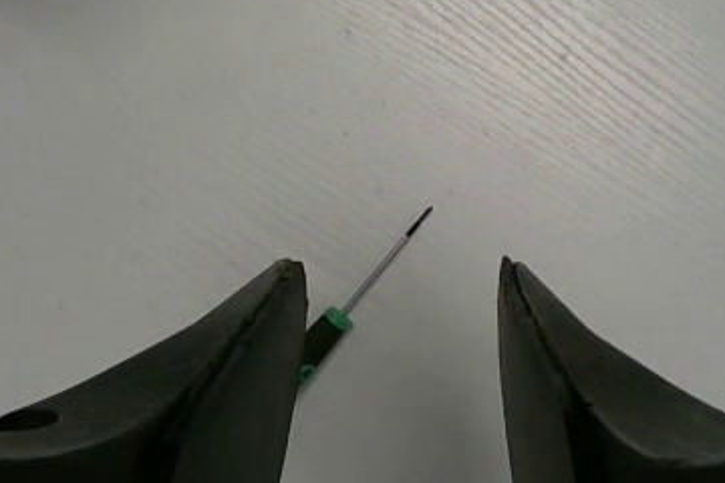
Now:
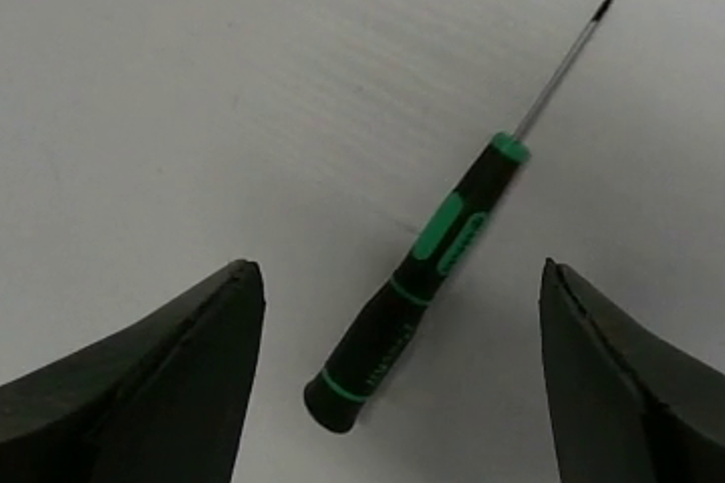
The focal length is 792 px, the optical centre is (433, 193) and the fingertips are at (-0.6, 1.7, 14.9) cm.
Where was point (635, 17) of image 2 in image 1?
[436, 234]
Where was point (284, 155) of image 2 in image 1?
[166, 305]
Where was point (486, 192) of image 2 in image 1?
[315, 351]
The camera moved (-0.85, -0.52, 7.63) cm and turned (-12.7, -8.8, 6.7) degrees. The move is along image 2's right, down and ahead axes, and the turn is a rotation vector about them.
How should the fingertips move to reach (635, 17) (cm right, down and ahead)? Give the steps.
Same point in image 1: (436, 234)
Lens distortion: small
Corrected for the turn = (436, 234) rotated by (12.7, 8.8, -6.7) degrees = (554, 49)
Parallax in x = 554 - 635 = -81 px
Pixels from centre = 554 - 433 = 121 px
Depth = (focal length × move right - pixels from centre × move ahead) / parallax = (792 × (-0.85) - 121 × 7.63) / (-81) = (-673.2 - 923.23) / (-81) = -1596.43 / (-81) = 19.7 cm
Right of the camera = (x - centre x) × depth / focal length = (635 - 433) × 19.7 / 792 = 5.0 cm
Down from the camera = (y - centre y) × depth / focal length = (17 - 193) × 19.7 / 792 = -4.4 cm
Offset = (right, down, depth) - fingertips = (5.0, -4.4, 19.7) - (-0.6, 1.7, 14.9) = (5.6, -6.1, 4.8) cm
If I closed now, would that point be between the fingertips? no
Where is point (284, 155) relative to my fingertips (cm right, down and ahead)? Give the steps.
Same point in image 1: (166, 305)
Lens distortion: small, but the parallax is too slight for a reliable depth
Depth ≈ 22.6 cm
Right of the camera = (x - centre x) × depth / focal length = (284 - 433) × 22.6 / 792 = -4.3 cm
Down from the camera = (y - centre y) × depth / focal length = (155 - 193) × 22.6 / 792 = -1.1 cm
Offset = (right, down, depth) - fingertips = (-4.3, -1.1, 22.6) - (-0.6, 1.7, 14.9) = (-3.7, -2.8, 7.7) cm
If I closed now, would that point be between the fingertips? no
